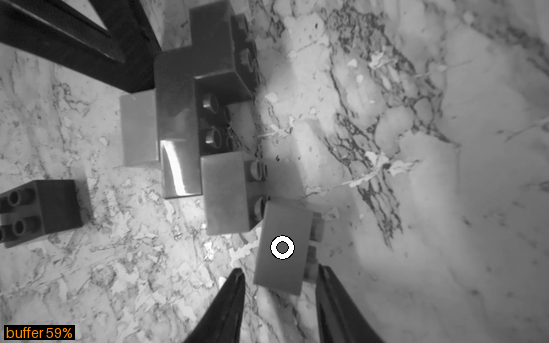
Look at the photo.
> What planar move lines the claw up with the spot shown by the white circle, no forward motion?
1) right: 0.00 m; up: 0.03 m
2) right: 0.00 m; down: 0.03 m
1
